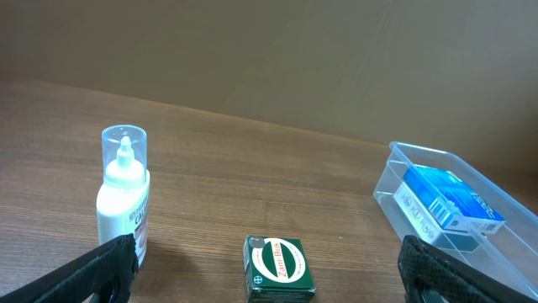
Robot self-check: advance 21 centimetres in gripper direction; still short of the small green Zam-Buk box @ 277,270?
Nope
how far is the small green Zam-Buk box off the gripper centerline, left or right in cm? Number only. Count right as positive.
0.8
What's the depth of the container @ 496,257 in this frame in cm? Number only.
26.6
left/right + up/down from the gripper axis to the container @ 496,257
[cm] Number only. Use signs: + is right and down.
[22.4, 13.8]
